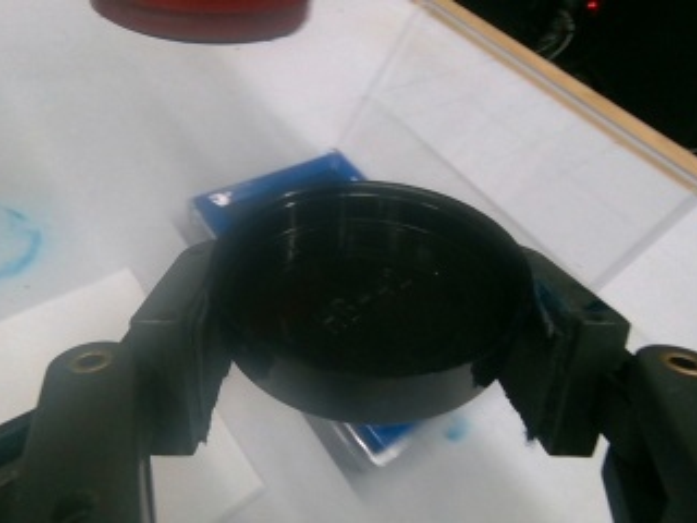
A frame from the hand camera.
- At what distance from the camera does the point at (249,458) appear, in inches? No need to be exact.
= 6
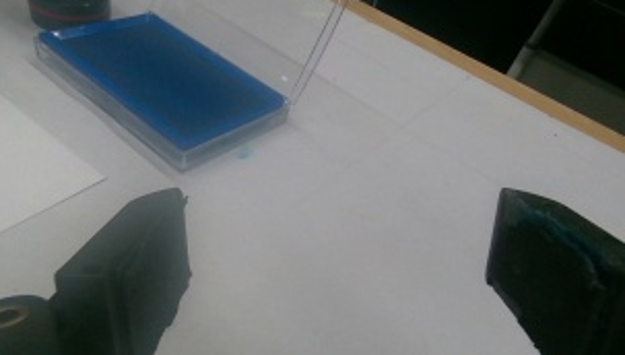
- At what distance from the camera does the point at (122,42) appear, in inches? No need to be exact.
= 11
